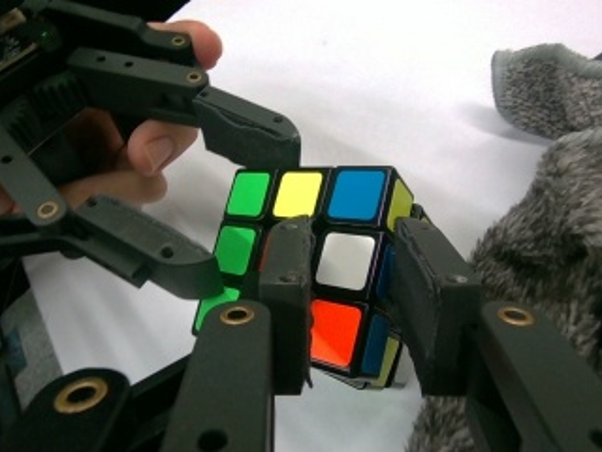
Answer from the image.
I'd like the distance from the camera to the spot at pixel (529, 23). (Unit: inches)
Approx. 8.4in

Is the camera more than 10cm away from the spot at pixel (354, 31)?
Yes

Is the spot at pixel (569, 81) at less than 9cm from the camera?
No

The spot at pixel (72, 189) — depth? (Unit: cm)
Approx. 16.9cm

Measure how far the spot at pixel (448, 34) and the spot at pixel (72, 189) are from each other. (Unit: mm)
Approx. 215mm

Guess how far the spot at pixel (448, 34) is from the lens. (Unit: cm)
Approx. 23.6cm

